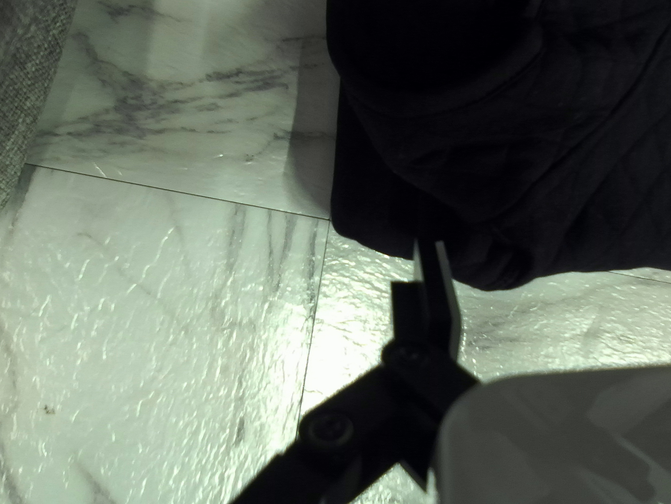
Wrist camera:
the point at (189, 315) distance from lens (centimetres): 23
the point at (224, 164) distance from lens (centimetres): 24
the point at (89, 81) distance from lens (centimetres): 21
the point at (99, 233) distance from lens (centimetres): 22
